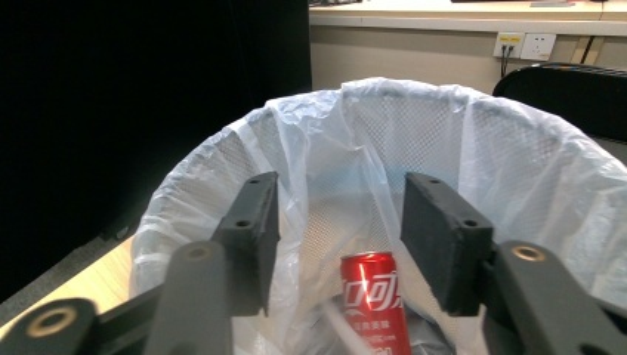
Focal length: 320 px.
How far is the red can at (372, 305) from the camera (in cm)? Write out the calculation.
Physical size ≈ 5.2 cm
Opposite edges: (346, 310), (400, 301)
Apparent size = √((400 - 346)² + (310 - 301)²) = 55 px
Distance = focal length × physical size / apparent size = 320 × 5.2 / 55 = 30.3 cm
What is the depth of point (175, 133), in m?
1.094
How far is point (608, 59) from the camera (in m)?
1.048
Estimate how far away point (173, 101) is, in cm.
104.2
